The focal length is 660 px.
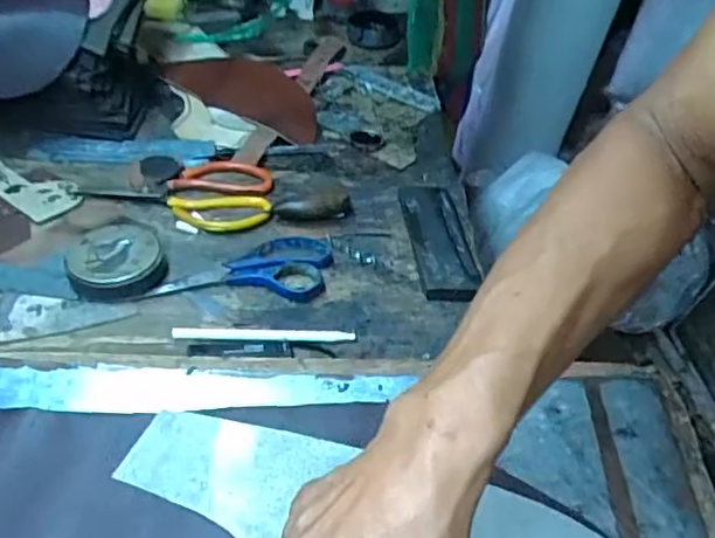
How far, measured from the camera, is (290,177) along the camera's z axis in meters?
0.690

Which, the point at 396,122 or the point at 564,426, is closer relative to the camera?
the point at 564,426

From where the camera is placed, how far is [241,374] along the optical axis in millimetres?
477

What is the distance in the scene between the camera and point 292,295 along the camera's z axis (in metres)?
0.562

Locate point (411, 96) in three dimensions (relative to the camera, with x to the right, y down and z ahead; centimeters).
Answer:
(7.0, -22.3, 85.8)

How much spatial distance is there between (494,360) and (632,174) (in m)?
0.131

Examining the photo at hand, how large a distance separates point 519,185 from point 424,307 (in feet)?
1.984

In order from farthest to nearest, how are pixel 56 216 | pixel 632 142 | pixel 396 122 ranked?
pixel 396 122 > pixel 56 216 > pixel 632 142

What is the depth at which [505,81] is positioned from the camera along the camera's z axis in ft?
5.680

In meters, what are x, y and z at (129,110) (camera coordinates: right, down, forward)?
(-0.253, -0.175, 0.734)

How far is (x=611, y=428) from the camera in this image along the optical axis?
0.450 metres

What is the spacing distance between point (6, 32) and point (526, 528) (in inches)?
25.19

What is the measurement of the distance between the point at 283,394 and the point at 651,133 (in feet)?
0.935

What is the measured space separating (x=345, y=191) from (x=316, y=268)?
0.116 metres

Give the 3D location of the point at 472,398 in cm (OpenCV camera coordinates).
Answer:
(5.1, 5.7, 29.3)

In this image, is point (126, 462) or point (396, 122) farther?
point (396, 122)

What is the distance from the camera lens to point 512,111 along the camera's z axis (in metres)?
1.798

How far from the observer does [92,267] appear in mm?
542

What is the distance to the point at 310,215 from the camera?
63.5cm

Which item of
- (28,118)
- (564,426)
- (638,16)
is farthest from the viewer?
(638,16)

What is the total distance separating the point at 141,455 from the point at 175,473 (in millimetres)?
26

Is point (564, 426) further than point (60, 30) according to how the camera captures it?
No

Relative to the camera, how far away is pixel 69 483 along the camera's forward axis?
40.7 centimetres
